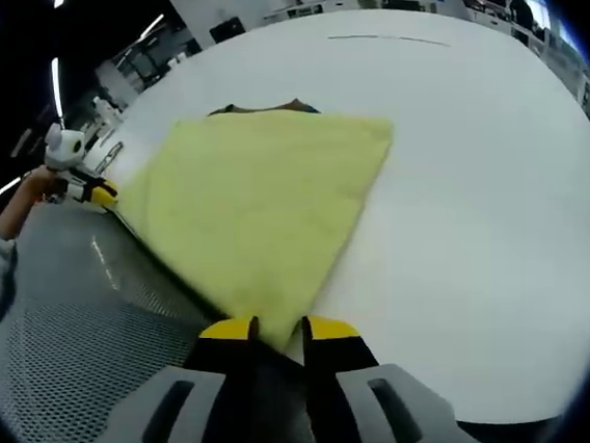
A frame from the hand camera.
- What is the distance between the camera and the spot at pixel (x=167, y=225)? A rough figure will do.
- About 19 centimeters
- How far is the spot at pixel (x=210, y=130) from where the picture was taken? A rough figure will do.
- About 27 centimeters
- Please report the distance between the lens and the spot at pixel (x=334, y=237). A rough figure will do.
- About 14 centimeters
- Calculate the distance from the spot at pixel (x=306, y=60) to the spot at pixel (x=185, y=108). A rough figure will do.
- About 28 centimeters
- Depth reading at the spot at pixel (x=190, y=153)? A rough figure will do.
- About 25 centimeters
